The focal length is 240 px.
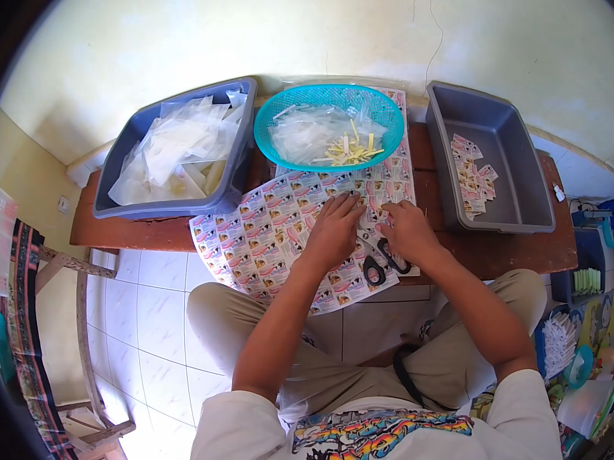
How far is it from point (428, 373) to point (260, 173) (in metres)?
0.60

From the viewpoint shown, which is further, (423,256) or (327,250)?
(327,250)

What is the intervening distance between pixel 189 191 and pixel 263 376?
0.40 metres

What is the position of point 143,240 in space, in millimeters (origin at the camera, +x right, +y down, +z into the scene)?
(-488, 24, 572)

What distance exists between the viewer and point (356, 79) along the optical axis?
0.50 m

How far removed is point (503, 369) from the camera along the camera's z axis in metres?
0.22

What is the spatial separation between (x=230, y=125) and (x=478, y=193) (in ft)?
2.02

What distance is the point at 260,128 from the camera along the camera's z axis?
478 mm

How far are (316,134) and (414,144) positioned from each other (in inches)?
10.18

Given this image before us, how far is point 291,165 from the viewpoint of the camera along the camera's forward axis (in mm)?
482

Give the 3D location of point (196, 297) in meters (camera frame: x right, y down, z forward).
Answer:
(-0.194, 0.114, 0.363)

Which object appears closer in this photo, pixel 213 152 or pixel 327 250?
pixel 327 250

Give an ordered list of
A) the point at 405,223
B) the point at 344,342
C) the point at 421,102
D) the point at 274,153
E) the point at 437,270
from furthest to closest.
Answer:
1. the point at 344,342
2. the point at 421,102
3. the point at 274,153
4. the point at 405,223
5. the point at 437,270

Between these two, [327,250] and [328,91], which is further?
[328,91]

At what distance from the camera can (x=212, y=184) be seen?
48.0cm

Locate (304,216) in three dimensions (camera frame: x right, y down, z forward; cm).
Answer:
(-0.6, -2.8, 50.6)

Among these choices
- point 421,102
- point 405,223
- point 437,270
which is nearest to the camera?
point 437,270

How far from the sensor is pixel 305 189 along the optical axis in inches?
20.75

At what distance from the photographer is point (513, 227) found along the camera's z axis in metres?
0.34

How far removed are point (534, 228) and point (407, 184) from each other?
0.32 meters

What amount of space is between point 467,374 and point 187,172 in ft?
2.34

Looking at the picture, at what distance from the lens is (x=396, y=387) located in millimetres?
375

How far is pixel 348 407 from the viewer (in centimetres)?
34.2
